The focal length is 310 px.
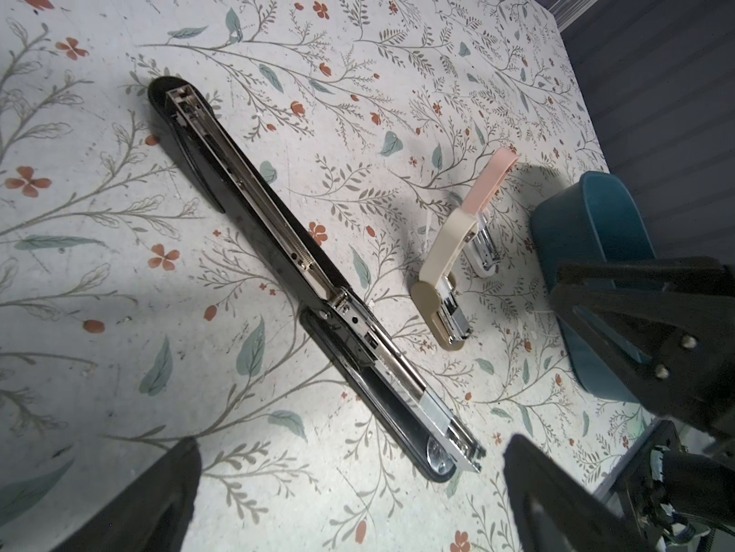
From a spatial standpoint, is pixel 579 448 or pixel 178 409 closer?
pixel 178 409

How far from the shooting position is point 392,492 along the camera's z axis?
20.2 cm

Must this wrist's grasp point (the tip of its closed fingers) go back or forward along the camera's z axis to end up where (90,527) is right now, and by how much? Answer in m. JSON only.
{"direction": "back", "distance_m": 0.035}

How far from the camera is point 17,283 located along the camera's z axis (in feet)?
0.41

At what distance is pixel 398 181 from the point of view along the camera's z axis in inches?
10.86

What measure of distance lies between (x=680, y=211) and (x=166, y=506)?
82.4 cm

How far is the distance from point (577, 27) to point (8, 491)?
1012mm

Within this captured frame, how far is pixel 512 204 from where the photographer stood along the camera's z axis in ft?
1.25

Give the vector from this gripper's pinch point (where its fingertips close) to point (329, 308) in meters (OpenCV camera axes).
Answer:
(-0.017, -0.033, 0.084)

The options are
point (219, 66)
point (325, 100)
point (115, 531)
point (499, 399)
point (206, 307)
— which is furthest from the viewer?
point (499, 399)

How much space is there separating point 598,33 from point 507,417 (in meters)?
0.78

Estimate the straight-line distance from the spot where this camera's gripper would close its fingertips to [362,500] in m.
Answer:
0.12

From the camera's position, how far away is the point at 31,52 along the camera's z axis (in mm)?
146

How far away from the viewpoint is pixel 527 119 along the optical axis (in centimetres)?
46.2

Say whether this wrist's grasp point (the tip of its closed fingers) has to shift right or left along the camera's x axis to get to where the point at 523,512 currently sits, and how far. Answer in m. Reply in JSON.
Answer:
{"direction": "right", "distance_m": 0.048}

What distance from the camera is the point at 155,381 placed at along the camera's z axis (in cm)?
14.5

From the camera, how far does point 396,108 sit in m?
0.30

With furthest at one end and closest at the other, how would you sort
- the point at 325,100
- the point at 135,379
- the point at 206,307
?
1. the point at 325,100
2. the point at 206,307
3. the point at 135,379

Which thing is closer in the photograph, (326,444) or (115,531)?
(115,531)

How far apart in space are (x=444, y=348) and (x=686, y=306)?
0.14m

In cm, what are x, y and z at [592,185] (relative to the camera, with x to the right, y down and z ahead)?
(26.7, -10.1, 38.3)

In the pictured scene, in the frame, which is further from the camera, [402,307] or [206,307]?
[402,307]

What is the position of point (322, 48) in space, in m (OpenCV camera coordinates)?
(-0.039, -0.181, 0.262)

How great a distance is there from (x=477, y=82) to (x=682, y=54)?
0.47m

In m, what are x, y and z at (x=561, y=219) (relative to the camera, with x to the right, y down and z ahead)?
(0.212, -0.058, 0.351)

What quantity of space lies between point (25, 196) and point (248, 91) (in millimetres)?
138

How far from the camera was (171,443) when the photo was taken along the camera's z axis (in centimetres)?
14.3
